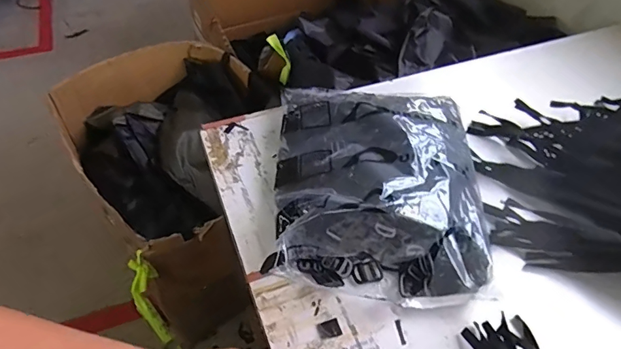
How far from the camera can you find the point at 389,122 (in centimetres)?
59.0

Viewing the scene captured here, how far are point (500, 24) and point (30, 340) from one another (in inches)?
44.51

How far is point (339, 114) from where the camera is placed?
0.62m

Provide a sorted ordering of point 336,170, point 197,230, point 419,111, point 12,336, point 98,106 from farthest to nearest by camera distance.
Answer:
1. point 98,106
2. point 197,230
3. point 419,111
4. point 336,170
5. point 12,336

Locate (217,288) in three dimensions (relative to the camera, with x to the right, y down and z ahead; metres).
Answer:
(-0.210, 0.257, 0.986)

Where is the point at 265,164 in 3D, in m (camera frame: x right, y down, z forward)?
(-0.065, -0.014, 0.623)

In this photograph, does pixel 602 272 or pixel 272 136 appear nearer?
pixel 602 272

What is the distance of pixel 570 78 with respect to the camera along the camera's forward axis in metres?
0.78

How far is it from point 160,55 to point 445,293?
0.94 metres

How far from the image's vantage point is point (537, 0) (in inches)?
39.57

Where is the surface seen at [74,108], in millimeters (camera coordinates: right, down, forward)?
(-589, -166, 1094)

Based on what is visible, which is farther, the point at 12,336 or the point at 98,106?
the point at 98,106

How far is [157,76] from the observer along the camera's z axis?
3.832 ft

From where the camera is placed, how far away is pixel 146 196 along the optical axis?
106.0cm

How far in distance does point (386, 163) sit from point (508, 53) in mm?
421

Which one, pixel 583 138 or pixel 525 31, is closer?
pixel 583 138

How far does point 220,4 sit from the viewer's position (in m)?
1.32

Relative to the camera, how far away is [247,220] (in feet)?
1.84

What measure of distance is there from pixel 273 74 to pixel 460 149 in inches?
25.39

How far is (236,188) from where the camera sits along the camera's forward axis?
596 millimetres

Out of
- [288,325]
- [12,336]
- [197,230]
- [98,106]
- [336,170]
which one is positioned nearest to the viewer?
[12,336]

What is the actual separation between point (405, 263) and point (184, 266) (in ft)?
1.94

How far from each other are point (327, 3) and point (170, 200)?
902 mm
